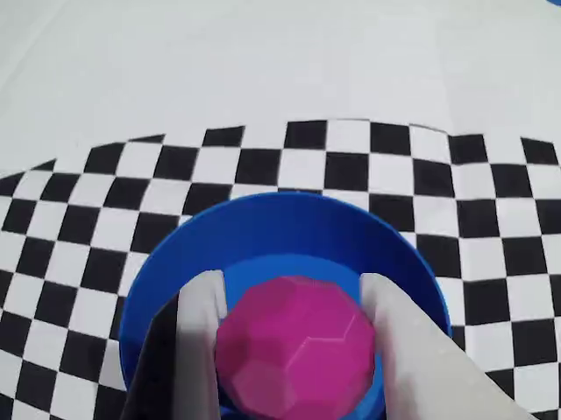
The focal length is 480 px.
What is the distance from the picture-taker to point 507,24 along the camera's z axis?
290 mm

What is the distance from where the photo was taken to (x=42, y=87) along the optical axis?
256mm

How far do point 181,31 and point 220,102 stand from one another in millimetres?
79

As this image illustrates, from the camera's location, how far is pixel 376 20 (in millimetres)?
283

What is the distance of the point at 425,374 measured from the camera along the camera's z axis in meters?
0.075

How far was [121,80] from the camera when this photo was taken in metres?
0.254

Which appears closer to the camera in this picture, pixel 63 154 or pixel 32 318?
pixel 32 318

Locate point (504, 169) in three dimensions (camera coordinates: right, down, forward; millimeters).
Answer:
(91, -18, 215)

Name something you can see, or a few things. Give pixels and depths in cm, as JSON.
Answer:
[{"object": "round blue box", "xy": [263, 232], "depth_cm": 17.9}, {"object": "pink ball", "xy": [296, 348], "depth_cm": 8.1}]

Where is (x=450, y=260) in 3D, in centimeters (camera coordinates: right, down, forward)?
(5.6, 2.2, 19.2)

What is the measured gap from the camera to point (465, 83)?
25.1 cm

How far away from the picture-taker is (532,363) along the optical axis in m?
0.160

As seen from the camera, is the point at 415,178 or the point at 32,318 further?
the point at 415,178

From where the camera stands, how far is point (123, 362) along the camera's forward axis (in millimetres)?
125

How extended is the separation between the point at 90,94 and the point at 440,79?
0.202 meters

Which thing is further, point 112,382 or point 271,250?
point 271,250

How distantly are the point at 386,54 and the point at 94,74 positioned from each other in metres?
0.178

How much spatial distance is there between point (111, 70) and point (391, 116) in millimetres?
169
